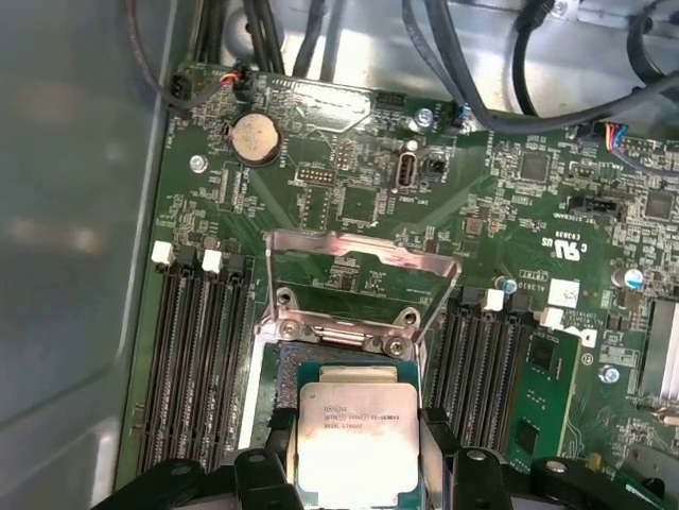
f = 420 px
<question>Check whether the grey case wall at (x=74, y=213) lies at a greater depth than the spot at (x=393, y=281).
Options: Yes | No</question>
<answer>No</answer>
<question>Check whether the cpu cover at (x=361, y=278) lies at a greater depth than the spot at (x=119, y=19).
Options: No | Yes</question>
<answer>Yes</answer>
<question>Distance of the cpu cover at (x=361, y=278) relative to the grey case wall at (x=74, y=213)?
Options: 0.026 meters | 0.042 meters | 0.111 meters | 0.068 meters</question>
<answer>0.111 meters</answer>
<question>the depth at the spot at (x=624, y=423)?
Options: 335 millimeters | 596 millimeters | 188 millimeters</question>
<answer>188 millimeters</answer>
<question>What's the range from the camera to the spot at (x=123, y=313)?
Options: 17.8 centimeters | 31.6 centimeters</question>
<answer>17.8 centimeters</answer>
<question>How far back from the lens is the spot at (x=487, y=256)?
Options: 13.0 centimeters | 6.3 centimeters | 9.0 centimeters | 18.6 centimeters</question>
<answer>18.6 centimeters</answer>
